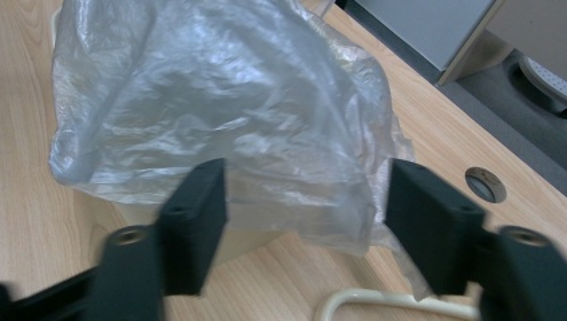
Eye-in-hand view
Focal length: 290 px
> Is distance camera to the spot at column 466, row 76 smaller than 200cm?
Yes.
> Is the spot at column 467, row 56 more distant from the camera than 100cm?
Yes.
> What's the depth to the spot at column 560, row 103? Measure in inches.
Approx. 60in.
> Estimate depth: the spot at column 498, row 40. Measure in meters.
Approx. 1.43m.
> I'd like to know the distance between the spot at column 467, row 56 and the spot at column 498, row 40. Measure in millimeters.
Approx. 206mm.
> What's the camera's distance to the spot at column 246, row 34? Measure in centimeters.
Approx. 14cm.
